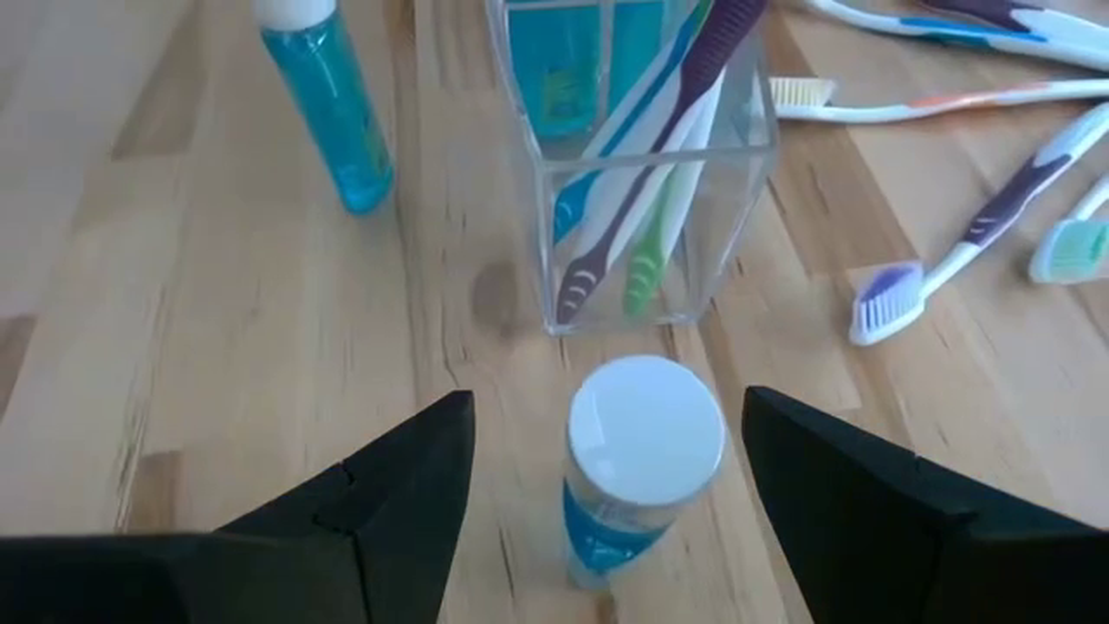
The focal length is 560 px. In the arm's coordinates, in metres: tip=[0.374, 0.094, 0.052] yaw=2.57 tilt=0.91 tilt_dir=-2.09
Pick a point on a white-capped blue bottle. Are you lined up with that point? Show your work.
White-capped blue bottle: at (640, 460)
Spot straight below the gripper: (619, 407)
Error right in the picture ≈ 0.002 m
Error up in the picture ≈ -0.019 m
Picture right, in the arm's axes = (cos(yaw), sin(yaw)) = (cos(2.57), sin(2.57)) = (-0.841, 0.541)
Picture up, in the arm's axes = (-sin(yaw), cos(yaw)) = (-0.541, -0.841)
Move = error right × picture right + error up × picture up = 0.002 × (-0.841, 0.541) + (-0.019) × (-0.541, -0.841) = (0.009, 0.017) m
New position = tip + move = (0.374, 0.094) + (0.009, 0.017) = (0.383, 0.111) m
Length of the move = √(0.009² + 0.017²) = 0.019 m
Lined up (within 0.02 m)? 0.019 < 0.02, so yes
